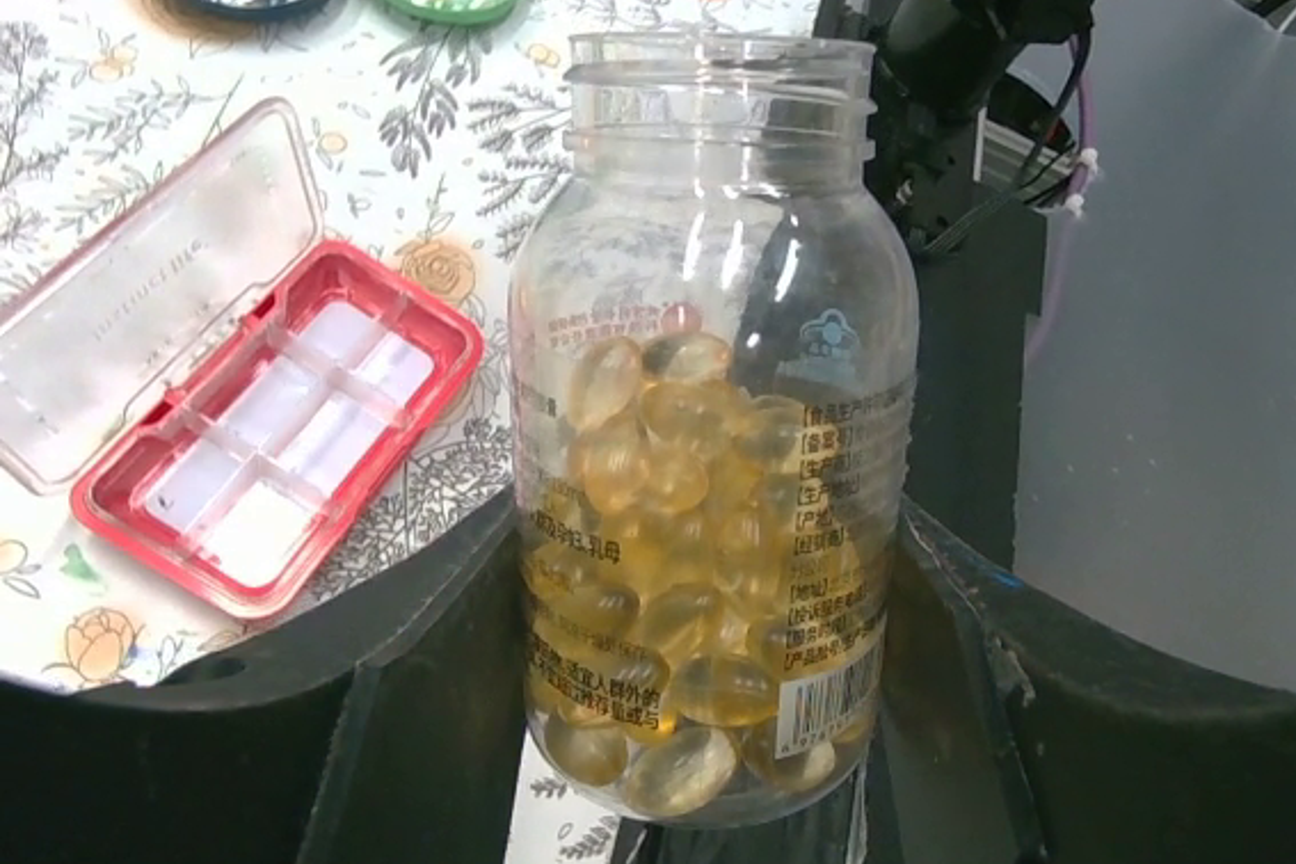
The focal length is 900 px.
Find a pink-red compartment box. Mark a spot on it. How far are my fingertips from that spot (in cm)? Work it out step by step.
Where the fingertips would meet: pixel (705, 503), depth ≈ 14.9 cm
Pink-red compartment box: pixel (220, 369), depth ≈ 26.7 cm
Forward = object depth - fingertip depth = 26.7 - 14.9 = 11.8 cm
Right of the fingertips ≈ -14.7 cm
Down from the fingertips ≈ -2.6 cm
Total distance = √(forward² + right² + down²) = √(11.8² + (-14.7)² + (-2.6)²) = 19.0 cm
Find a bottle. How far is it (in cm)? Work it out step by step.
Location: (714, 307)
Opposite edges: (714, 35), (714, 826)
Apparent size = 826 - 35 = 791 px
Actual size ≈ 9.0 cm
Depth = focal length × actual size / apparent size = 900 × 9.0 / 791 = 10.2 cm
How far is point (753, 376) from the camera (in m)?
0.10
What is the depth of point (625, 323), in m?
0.10
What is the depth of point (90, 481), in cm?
24.0
